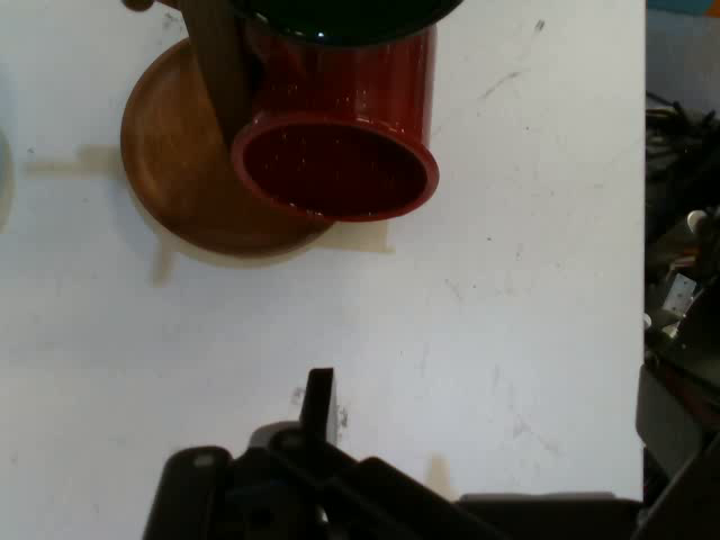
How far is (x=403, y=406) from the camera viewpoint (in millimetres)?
386

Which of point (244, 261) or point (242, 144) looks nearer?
point (242, 144)

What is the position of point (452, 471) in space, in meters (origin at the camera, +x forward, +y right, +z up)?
(0.378, 0.051, -0.112)

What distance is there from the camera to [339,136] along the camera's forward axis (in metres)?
0.373

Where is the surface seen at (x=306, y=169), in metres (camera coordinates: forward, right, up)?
(0.370, -0.029, 0.055)

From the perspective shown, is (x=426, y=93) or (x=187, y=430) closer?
(x=426, y=93)

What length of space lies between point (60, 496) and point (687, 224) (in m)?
0.664

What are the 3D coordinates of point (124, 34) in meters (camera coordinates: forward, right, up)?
(0.439, -0.151, 0.151)

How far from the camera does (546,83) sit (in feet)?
1.435

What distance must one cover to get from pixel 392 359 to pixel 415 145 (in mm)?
144

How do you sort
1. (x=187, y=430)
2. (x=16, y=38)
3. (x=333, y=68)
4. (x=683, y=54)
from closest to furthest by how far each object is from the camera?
1. (x=333, y=68)
2. (x=187, y=430)
3. (x=16, y=38)
4. (x=683, y=54)

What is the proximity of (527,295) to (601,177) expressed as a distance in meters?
0.090

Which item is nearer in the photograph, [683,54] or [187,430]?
[187,430]

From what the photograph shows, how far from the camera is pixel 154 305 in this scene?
39.8 cm

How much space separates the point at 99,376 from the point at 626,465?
0.299 m

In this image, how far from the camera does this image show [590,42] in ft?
1.460

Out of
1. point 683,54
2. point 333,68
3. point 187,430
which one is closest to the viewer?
point 333,68

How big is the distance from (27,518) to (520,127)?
36.3cm

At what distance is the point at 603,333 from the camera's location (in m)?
0.398

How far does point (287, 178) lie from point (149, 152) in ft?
0.304

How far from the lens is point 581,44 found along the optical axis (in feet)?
1.459

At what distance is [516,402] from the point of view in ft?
1.274

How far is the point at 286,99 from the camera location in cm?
29.2
